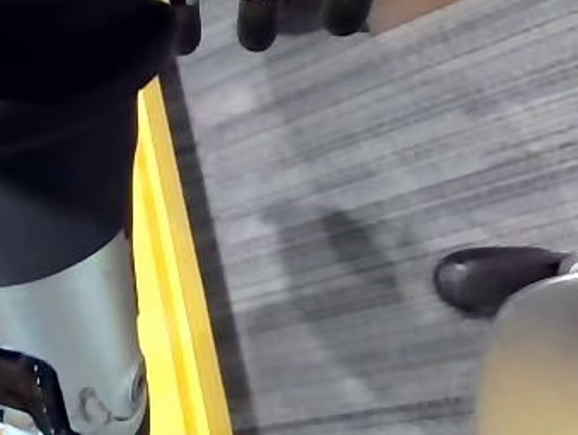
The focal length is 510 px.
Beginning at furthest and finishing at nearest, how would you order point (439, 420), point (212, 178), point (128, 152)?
point (212, 178)
point (439, 420)
point (128, 152)

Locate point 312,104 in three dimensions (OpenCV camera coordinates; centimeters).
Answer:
(3.0, -14.2, 65.7)

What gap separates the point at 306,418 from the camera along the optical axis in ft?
2.05

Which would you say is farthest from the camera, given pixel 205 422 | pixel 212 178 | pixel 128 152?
pixel 212 178

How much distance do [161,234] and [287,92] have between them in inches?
11.65

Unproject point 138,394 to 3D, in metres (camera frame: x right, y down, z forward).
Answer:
(-0.024, 0.028, 0.084)

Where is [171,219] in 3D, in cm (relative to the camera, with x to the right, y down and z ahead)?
(-10.8, 0.2, 47.2)

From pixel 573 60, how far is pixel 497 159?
12.8 centimetres

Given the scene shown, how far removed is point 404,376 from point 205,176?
325 mm

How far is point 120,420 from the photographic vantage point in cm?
8.0

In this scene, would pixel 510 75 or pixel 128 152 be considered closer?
pixel 128 152

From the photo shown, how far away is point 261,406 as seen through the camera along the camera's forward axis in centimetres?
63.8

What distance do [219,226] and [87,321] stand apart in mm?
608

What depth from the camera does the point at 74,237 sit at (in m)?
0.06

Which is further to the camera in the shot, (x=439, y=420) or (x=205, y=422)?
(x=439, y=420)

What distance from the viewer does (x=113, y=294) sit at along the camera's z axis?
69mm

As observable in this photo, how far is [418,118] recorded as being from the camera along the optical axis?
0.63m

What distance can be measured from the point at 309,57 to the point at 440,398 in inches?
16.21

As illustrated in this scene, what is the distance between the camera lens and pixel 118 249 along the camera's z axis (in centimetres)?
6.6

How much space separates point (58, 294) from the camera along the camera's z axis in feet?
0.20

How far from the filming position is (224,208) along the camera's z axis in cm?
67.3

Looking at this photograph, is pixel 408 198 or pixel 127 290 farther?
pixel 408 198
